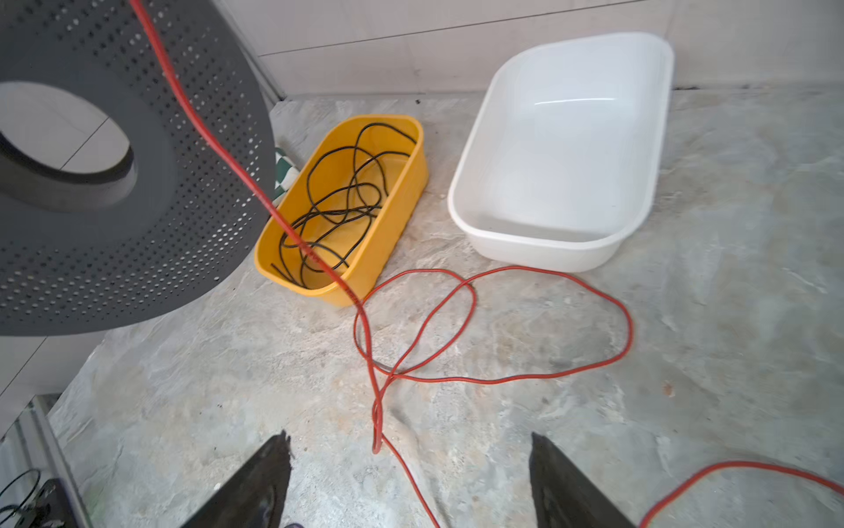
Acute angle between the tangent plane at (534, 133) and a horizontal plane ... 3°
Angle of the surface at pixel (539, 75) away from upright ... 15°
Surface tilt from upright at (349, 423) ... 90°
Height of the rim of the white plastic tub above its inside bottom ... 63 millimeters
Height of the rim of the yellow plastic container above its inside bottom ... 61 millimeters
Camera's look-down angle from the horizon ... 54°
